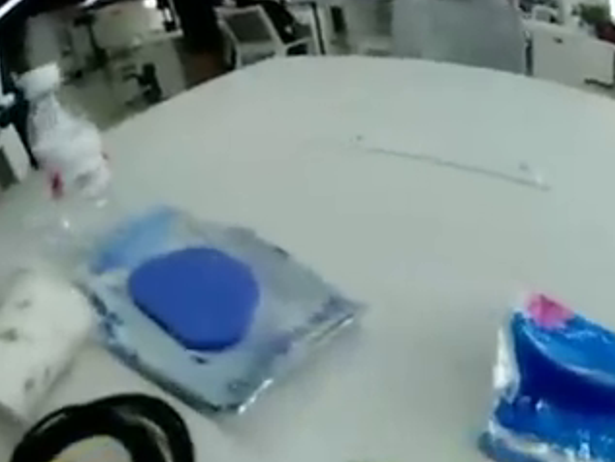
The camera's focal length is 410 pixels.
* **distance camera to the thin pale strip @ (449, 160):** 43 cm
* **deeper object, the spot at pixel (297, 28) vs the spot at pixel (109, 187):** The spot at pixel (297, 28)
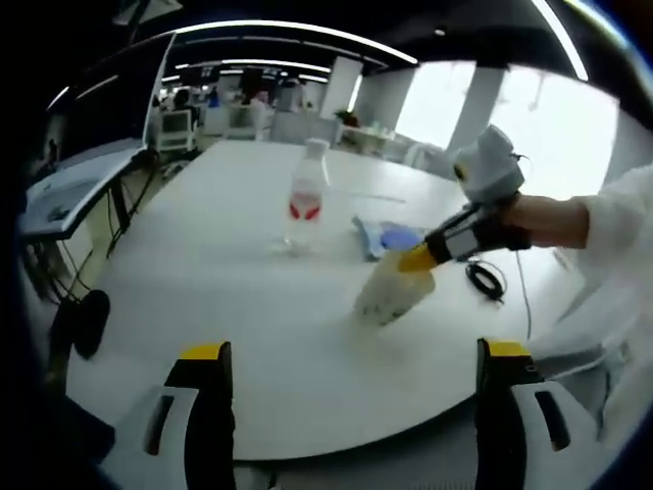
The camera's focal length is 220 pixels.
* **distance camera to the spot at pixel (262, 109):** 193 cm
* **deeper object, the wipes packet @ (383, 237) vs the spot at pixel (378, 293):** The wipes packet @ (383, 237)
